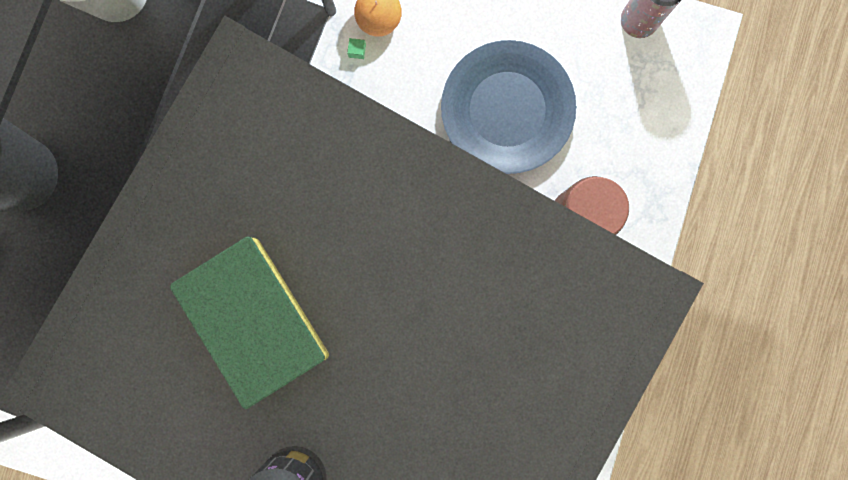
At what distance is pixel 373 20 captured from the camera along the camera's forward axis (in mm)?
1063

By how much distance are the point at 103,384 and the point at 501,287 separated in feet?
0.939

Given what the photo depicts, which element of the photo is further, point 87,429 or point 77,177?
point 77,177

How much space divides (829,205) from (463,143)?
111.4 centimetres

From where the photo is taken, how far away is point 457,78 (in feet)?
3.591

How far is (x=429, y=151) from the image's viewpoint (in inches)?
22.92

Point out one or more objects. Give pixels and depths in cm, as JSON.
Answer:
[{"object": "plate", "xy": [509, 105], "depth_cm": 110.4}, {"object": "block", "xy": [356, 48], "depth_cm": 109.4}]

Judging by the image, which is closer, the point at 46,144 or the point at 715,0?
the point at 46,144

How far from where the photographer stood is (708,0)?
6.059 feet

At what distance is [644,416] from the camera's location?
1794 mm

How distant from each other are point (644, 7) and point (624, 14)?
0.249 ft

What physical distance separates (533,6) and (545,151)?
7.95 inches

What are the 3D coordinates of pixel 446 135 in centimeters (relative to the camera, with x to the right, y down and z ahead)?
(3.0, -14.1, 110.7)

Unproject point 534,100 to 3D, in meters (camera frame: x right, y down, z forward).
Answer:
(0.148, -0.187, 1.104)

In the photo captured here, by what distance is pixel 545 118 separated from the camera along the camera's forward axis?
1102mm

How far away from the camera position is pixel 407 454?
1.870ft

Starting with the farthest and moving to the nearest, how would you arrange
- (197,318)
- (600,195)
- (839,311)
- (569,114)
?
(839,311) → (569,114) → (600,195) → (197,318)

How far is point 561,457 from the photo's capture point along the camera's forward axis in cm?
56.9
